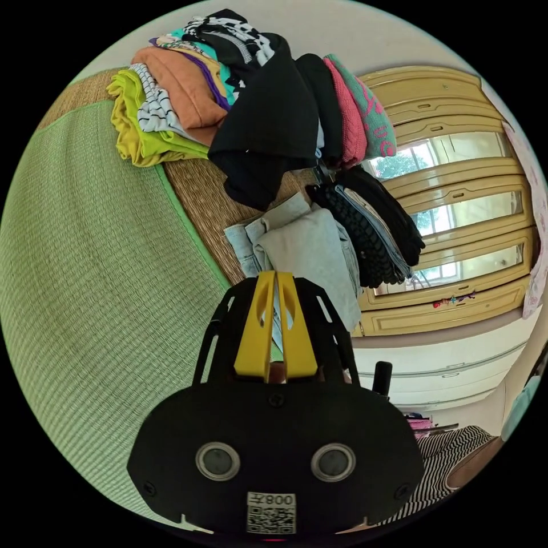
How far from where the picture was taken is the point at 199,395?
46 millimetres

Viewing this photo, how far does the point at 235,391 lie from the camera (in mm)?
49

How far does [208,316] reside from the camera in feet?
0.873

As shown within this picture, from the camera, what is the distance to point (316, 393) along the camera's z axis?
0.157 feet

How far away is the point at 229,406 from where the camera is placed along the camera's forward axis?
44mm
